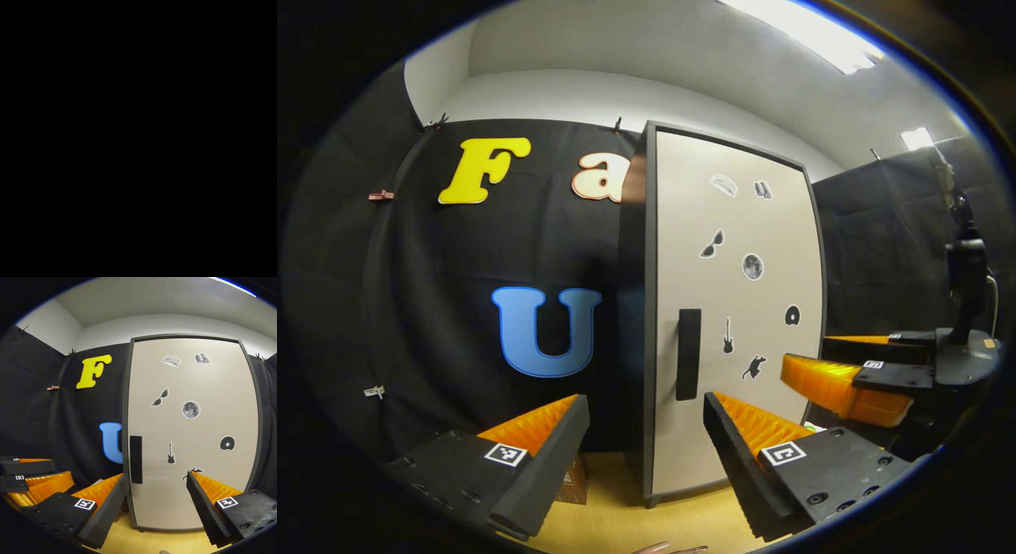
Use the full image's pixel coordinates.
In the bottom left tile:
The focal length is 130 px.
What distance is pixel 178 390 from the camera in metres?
0.296

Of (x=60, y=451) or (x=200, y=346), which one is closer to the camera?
(x=200, y=346)

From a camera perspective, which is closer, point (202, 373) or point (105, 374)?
point (202, 373)

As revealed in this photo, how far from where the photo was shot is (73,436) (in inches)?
31.04

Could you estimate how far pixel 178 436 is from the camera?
285 mm

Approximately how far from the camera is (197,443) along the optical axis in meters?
0.267

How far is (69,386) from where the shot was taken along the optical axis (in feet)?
2.897

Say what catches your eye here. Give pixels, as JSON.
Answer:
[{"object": "counter", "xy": [155, 543]}]

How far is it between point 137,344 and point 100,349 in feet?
2.591

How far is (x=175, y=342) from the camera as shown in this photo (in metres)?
0.307

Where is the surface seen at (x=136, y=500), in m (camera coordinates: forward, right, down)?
(0.300, -0.020, 0.299)

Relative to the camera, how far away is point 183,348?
298 mm

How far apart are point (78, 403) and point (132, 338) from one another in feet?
2.184

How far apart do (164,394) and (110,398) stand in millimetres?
554

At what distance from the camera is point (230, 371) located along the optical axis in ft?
0.803

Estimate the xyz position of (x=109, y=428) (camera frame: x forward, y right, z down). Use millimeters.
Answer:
(750, -183, 90)

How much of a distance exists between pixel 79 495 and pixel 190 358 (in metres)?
0.394

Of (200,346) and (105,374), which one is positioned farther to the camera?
(105,374)
